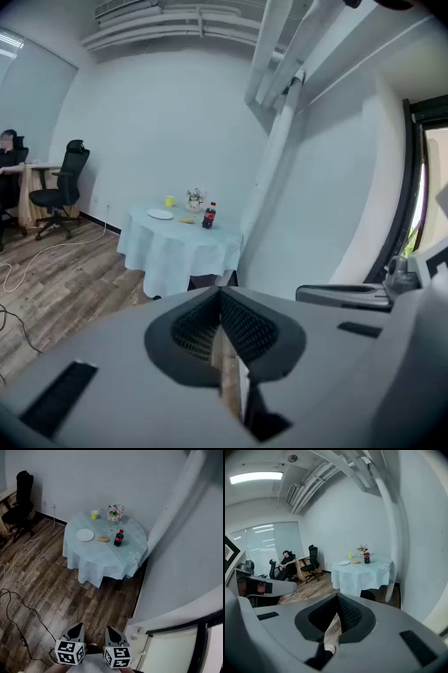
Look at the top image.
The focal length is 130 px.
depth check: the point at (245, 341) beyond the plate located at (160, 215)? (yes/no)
no
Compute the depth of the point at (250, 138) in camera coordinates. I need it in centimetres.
127 centimetres
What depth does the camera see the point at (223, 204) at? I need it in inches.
57 inches
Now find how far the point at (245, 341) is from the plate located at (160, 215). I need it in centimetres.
76 centimetres
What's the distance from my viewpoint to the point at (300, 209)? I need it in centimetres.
75 centimetres
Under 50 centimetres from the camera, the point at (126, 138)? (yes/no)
no
